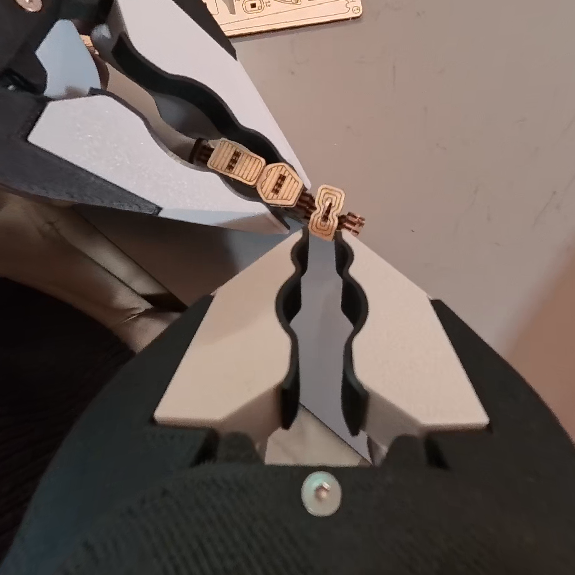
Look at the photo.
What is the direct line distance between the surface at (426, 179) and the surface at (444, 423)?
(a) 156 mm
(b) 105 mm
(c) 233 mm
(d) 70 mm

a

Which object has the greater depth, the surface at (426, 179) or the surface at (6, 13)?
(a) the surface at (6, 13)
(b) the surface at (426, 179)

b

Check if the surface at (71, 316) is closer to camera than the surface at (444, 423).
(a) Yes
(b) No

b

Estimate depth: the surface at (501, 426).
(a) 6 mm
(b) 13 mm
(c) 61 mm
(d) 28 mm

c

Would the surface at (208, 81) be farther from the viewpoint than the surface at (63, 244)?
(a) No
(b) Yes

a

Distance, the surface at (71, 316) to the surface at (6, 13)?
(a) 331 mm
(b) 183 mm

b

